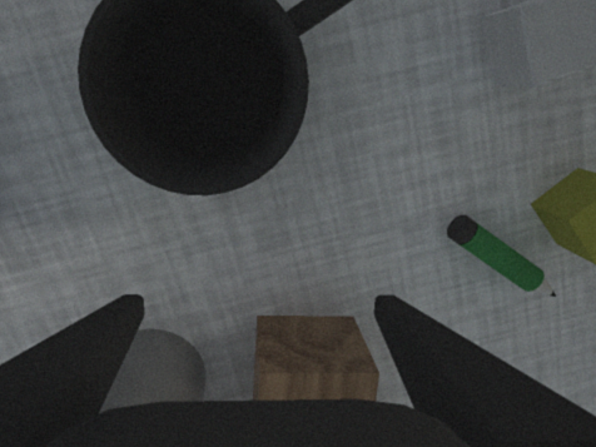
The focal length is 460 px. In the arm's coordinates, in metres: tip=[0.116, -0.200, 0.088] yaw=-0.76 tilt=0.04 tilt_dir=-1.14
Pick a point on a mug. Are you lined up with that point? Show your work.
Mug: pixel (199, 73)
Spot straight below the gripper: (253, 207)
Gap right in the image ≈ -0.029 m
Gap up in the image ≈ 0.074 m
Image right, in the arm's axes = (cos(yaw), sin(yaw)) = (cos(-0.76), sin(-0.76)) = (0.725, -0.689)
Image up, in the arm's axes = (-sin(yaw), cos(yaw)) = (0.689, 0.725)
Move = gap right × image right + gap up × image up = -0.029 × (0.725, -0.689) + 0.074 × (0.689, 0.725) = (0.030, 0.074) m
Target = tip + move = (0.116, -0.200) + (0.030, 0.074) = (0.146, -0.126) m
Length of the move = √(0.030² + 0.074²) = 0.080 m
Lined up (within 0.02 m)? 0.080 ≥ 0.02, so no
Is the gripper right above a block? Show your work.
Block: pixel (590, 214)
Spot straight below the gripper: (253, 207)
Gap right in the image ≈ 0.181 m
Gap up in the image ≈ 0.006 m
Image right, in the arm's axes = (cos(yaw), sin(yaw)) = (cos(-0.76), sin(-0.76)) = (0.725, -0.689)
Image up, in the arm's axes = (-sin(yaw), cos(yaw)) = (0.689, 0.725)
Move = gap right × image right + gap up × image up = 0.181 × (0.725, -0.689) + 0.006 × (0.689, 0.725) = (0.135, -0.120) m
Target = tip + move = (0.116, -0.200) + (0.135, -0.120) = (0.251, -0.320) m
Length of the move = √(0.135² + (-0.120)²) = 0.181 m
Lined up (within 0.02 m)? 0.181 ≥ 0.02, so no
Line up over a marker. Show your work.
Marker: pixel (498, 256)
Spot straight below the gripper: (253, 207)
Gap right in the image ≈ 0.144 m
Gap up in the image ≈ -0.025 m
Image right, in the arm's axes = (cos(yaw), sin(yaw)) = (cos(-0.76), sin(-0.76)) = (0.725, -0.689)
Image up, in the arm's axes = (-sin(yaw), cos(yaw)) = (0.689, 0.725)
Move = gap right × image right + gap up × image up = 0.144 × (0.725, -0.689) + (-0.025) × (0.689, 0.725) = (0.087, -0.117) m
Target = tip + move = (0.116, -0.200) + (0.087, -0.117) = (0.203, -0.317) m
Length of the move = √(0.087² + (-0.117)²) = 0.146 m
Lined up already (within 0.02 m)? 0.146 ≥ 0.02, so no
